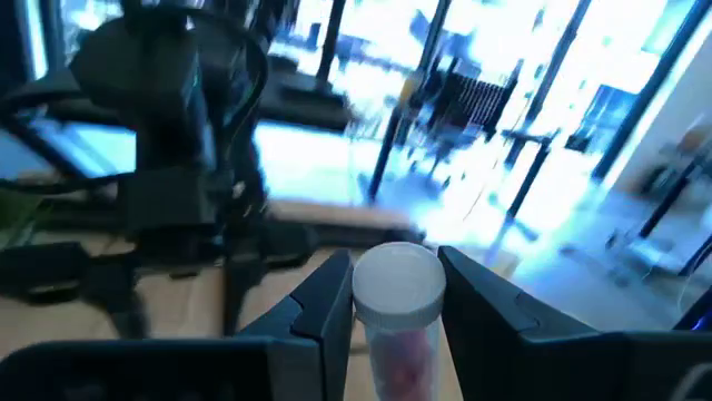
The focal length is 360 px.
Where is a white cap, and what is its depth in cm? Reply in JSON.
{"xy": [398, 272], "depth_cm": 9.6}
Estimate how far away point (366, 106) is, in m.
3.722
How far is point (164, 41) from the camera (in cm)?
19.6
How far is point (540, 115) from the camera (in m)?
4.012
